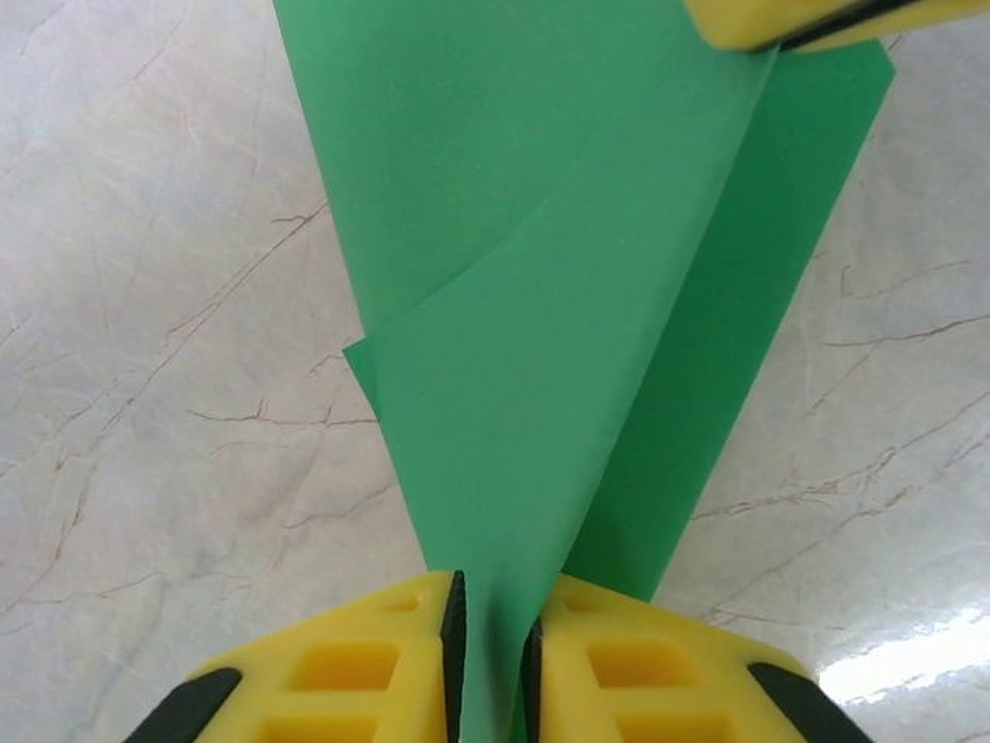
**Sideways and up-down adjustment to point the claw at the bright-green paper sheet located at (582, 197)? Spell it out.**
Two centimetres to the right, five centimetres up.

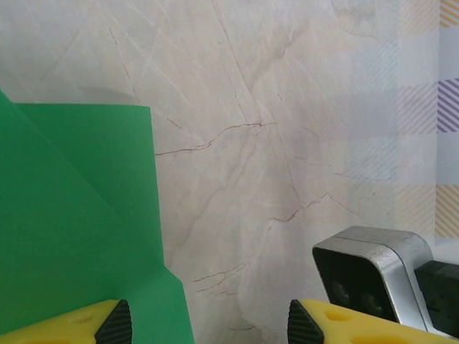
**Sideways and up-down adjustment to point the claw at the green paper located at (43, 237)? Spell it out.**
Four centimetres to the left, three centimetres up.

